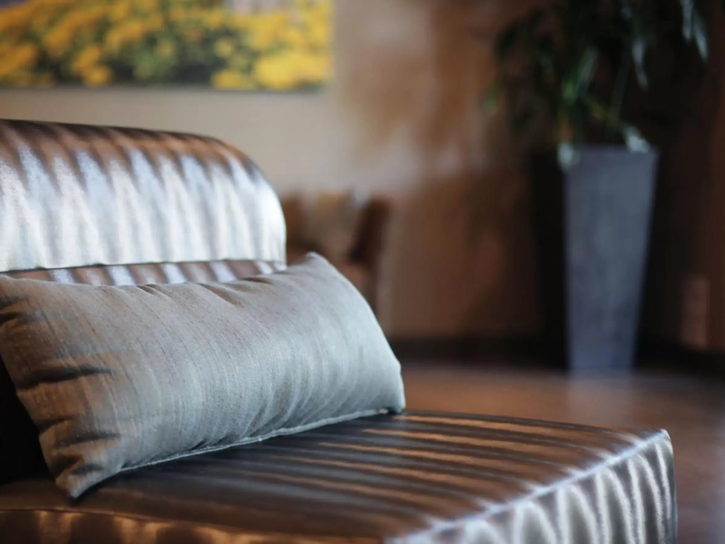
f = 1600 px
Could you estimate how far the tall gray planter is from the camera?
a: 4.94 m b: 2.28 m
a: 4.94 m
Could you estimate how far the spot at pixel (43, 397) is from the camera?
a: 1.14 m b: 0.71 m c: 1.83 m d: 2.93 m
c: 1.83 m
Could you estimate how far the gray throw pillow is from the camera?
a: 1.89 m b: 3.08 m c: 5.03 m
a: 1.89 m
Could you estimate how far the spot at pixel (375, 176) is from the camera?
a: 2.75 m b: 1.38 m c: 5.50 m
c: 5.50 m
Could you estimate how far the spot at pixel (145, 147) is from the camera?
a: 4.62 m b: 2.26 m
b: 2.26 m
